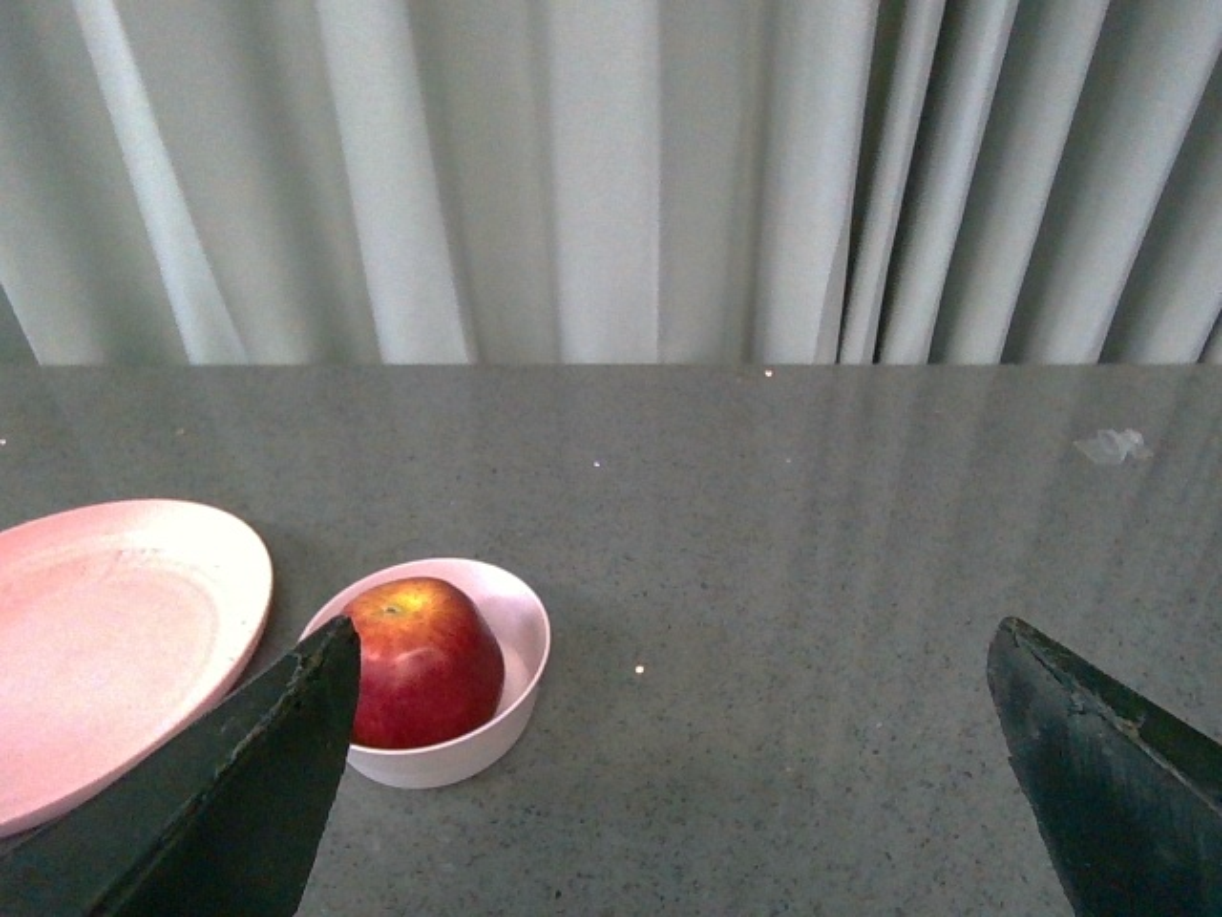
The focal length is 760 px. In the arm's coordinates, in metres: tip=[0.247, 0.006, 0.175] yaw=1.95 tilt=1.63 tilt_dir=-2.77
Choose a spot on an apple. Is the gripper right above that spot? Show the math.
Apple: pixel (421, 661)
Spot straight below the gripper: below the picture
Offset right in the picture ≈ -0.096 m
Offset up in the picture ≈ 0.177 m
Picture right, in the arm's axes = (cos(yaw), sin(yaw)) = (cos(1.95), sin(1.95)) = (-0.370, 0.929)
Picture up, in the arm's axes = (-sin(yaw), cos(yaw)) = (-0.929, -0.370)
Move = offset right × picture right + offset up × picture up = -0.096 × (-0.370, 0.929) + 0.177 × (-0.929, -0.370) = (-0.129, -0.155) m
New position = tip + move = (0.247, 0.006) + (-0.129, -0.155) = (0.118, -0.149) m
Distance to move = √((-0.129)² + (-0.155)²) = 0.202 m
Lined up (within 0.02 m)? 0.202 ≥ 0.02, so no
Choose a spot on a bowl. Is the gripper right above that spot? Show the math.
Bowl: pixel (478, 736)
Spot straight below the gripper: below the picture
Offset right in the picture ≈ -0.074 m
Offset up in the picture ≈ 0.166 m
Picture right, in the arm's axes = (cos(yaw), sin(yaw)) = (cos(1.95), sin(1.95)) = (-0.370, 0.929)
Picture up, in the arm's axes = (-sin(yaw), cos(yaw)) = (-0.929, -0.370)
Move = offset right × picture right + offset up × picture up = -0.074 × (-0.370, 0.929) + 0.166 × (-0.929, -0.370) = (-0.127, -0.130) m
New position = tip + move = (0.247, 0.006) + (-0.127, -0.130) = (0.120, -0.124) m
Distance to move = √((-0.127)² + (-0.130)²) = 0.182 m
Lined up (within 0.02 m)? 0.182 ≥ 0.02, so no
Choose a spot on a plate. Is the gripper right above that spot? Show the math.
Plate: pixel (115, 629)
Spot straight below the gripper: below the picture
Offset right in the picture ≈ -0.297 m
Offset up in the picture ≈ 0.260 m
Picture right, in the arm's axes = (cos(yaw), sin(yaw)) = (cos(1.95), sin(1.95)) = (-0.370, 0.929)
Picture up, in the arm's axes = (-sin(yaw), cos(yaw)) = (-0.929, -0.370)
Move = offset right × picture right + offset up × picture up = -0.297 × (-0.370, 0.929) + 0.260 × (-0.929, -0.370) = (-0.132, -0.372) m
New position = tip + move = (0.247, 0.006) + (-0.132, -0.372) = (0.115, -0.366) m
Distance to move = √((-0.132)² + (-0.372)²) = 0.395 m
Lined up (within 0.02 m)? 0.395 ≥ 0.02, so no
